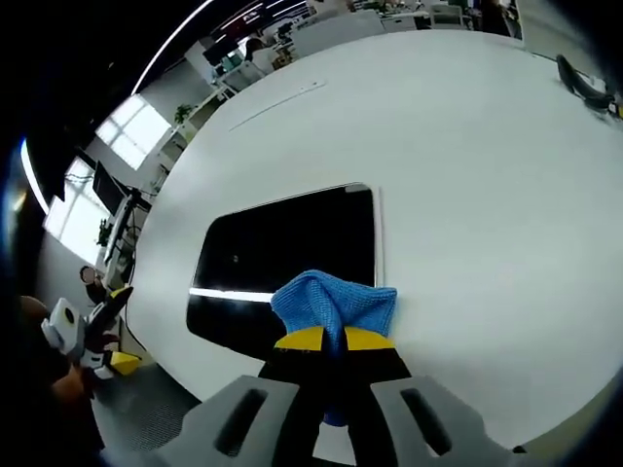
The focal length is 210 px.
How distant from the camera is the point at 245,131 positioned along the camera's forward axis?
1.397 ft

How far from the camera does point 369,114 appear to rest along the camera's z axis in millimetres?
251

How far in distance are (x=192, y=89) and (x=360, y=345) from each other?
5.894 m

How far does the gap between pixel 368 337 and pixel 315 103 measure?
0.400m

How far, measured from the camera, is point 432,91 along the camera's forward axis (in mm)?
225

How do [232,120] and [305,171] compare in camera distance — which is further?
[232,120]

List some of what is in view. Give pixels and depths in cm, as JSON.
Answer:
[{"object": "big round white table", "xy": [467, 175], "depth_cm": 14.9}, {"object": "bunched-up blue microfibre cleaning cloth", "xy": [336, 304], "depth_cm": 11.5}]

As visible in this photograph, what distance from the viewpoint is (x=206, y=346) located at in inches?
7.22

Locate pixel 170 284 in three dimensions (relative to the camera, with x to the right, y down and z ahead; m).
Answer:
(-0.260, 0.083, 0.275)

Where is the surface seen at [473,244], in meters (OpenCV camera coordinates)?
(0.115, 0.006, 0.124)

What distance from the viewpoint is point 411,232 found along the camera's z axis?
152 mm

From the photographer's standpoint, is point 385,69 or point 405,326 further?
point 385,69

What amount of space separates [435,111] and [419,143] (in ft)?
0.258

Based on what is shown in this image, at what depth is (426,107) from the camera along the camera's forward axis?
0.212m

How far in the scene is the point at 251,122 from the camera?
0.449 metres

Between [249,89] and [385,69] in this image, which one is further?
[249,89]

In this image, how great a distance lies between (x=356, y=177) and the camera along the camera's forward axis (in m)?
0.203

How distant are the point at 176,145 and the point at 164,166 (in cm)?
59.0
